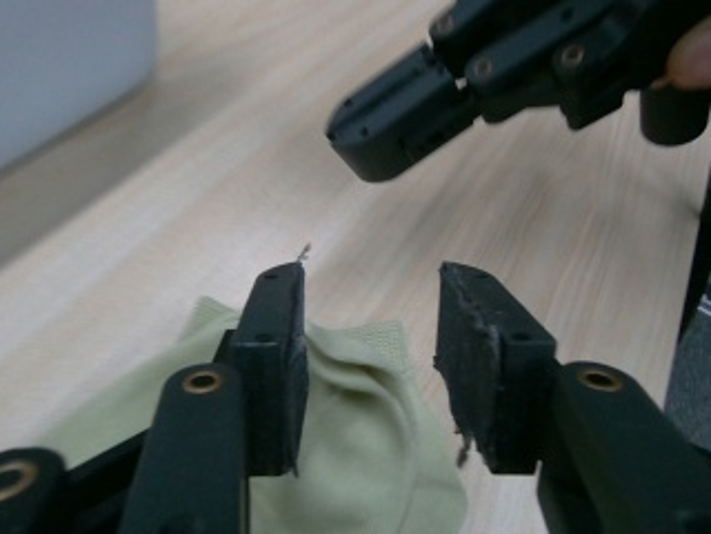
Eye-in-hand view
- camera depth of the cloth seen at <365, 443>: 5.5 in
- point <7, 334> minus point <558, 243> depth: -3.4 in
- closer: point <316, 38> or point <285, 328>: point <285, 328>
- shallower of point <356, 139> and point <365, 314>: point <356, 139>
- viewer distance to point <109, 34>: 6.4 in
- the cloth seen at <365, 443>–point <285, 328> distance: 3.0 in
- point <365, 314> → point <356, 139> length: 2.6 in
